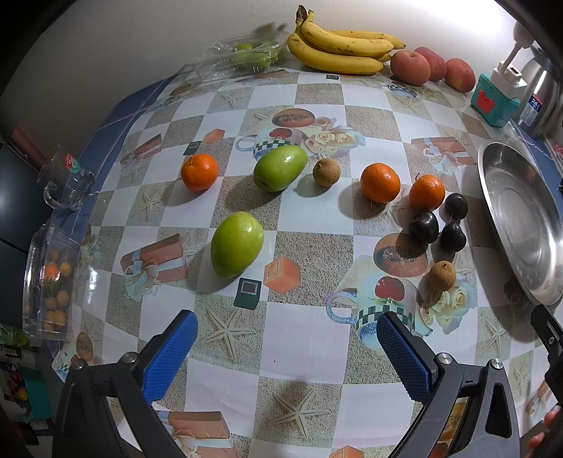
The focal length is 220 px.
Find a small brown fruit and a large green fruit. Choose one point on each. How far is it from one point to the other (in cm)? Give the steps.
Small brown fruit: pixel (442, 272), depth ≈ 13.7 cm
Large green fruit: pixel (237, 240), depth ≈ 15.3 cm
Offset in the image plane ≈ 16.0 cm
Depth offset = 15.3 - 13.7 = 1.6 cm
Total distance = sqrt(offset in the image plane^2 + depth offset^2) = sqrt(16.0^2 + 1.6^2) = 16.1 cm
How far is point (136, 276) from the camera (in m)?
0.192
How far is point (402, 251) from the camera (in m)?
0.168
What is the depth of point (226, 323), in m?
0.166
